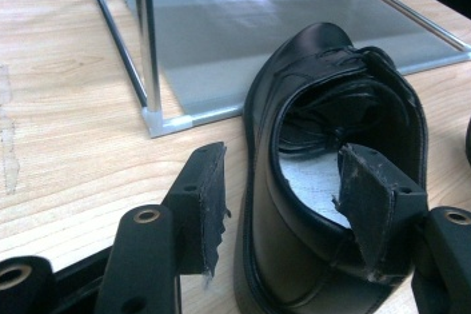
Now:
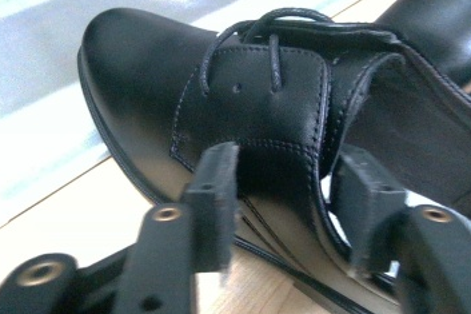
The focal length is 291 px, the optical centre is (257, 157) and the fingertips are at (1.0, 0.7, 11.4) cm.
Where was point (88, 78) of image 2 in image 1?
[280, 49]
